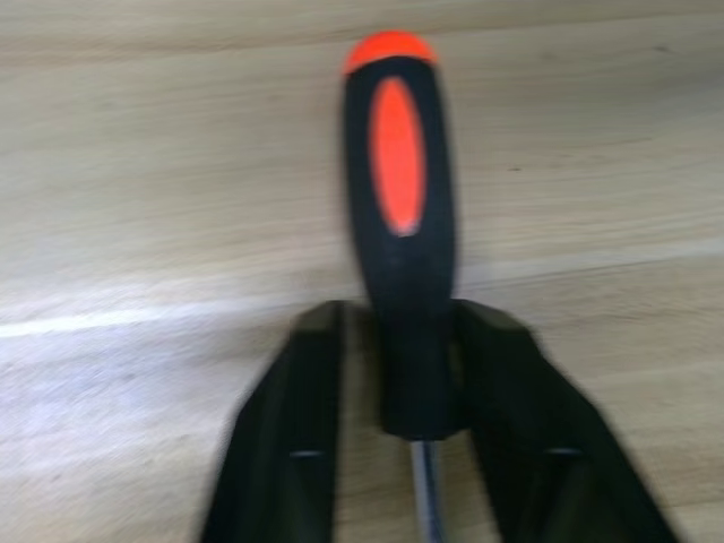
Please identify which of the point at (557,212) and the point at (468,377) is nearest the camera. Answer in JSON.
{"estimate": "point at (468,377)"}
What's the z-distance of the point at (102,145) from the camera (inches)? Answer in JSON.
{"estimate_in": 4.4}
Please estimate how far the point at (102,145) lies from the slim orange-and-black screwdriver seen at (402,226). Measure in inches. Answer in JSON.
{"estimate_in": 3.1}
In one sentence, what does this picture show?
It shows a pair of dark gripper fingers around the handle of a black and orange screwdriver above a light wooden surface.
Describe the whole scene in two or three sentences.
A screwdriver with a black and orange handle lies over a light wood-grain surface, with part of its metal shaft visible at the bottom. Two dark gripper fingers reach in from the lower edge, one on each side of the handle. Nothing else is on the visible part of the surface.
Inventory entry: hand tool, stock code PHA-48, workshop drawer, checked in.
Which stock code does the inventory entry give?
PHA-48
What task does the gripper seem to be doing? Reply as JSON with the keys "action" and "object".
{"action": "grasping", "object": "screwdriver"}
